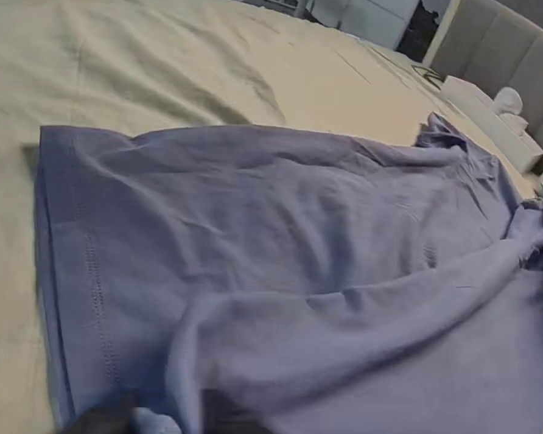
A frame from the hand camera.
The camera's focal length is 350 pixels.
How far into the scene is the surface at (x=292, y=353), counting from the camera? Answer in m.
0.143 metres from the camera.
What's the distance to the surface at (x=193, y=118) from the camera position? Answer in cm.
About 26.3 centimetres from the camera.
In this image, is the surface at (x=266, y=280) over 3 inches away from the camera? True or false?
true
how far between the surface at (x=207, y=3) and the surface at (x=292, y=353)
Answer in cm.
It's about 73.3 centimetres.
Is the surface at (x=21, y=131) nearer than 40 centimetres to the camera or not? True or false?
true
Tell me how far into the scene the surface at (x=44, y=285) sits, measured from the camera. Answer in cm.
Looks like 12.3 centimetres.
